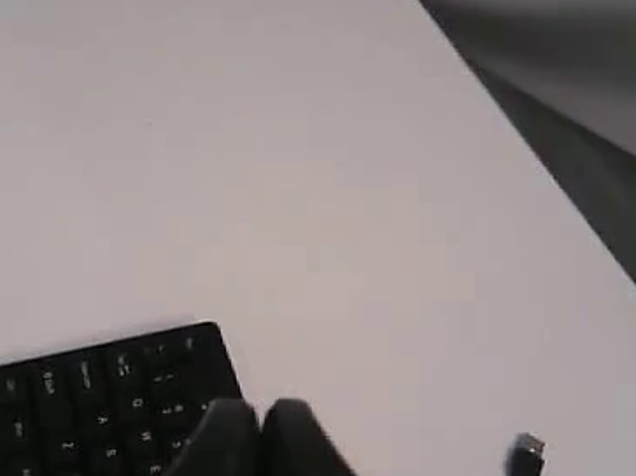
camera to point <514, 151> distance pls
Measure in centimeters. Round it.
Approximately 64 cm
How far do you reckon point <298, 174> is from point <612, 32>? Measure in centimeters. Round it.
Approximately 39 cm
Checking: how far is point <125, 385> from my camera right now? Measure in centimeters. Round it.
Approximately 44 cm
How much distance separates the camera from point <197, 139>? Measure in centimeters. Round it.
Approximately 58 cm
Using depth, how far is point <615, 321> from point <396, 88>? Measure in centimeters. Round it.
Approximately 23 cm
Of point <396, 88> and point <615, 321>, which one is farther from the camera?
Point <396, 88>
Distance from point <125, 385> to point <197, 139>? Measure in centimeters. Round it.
Approximately 21 cm
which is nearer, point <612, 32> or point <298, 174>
Point <298, 174>
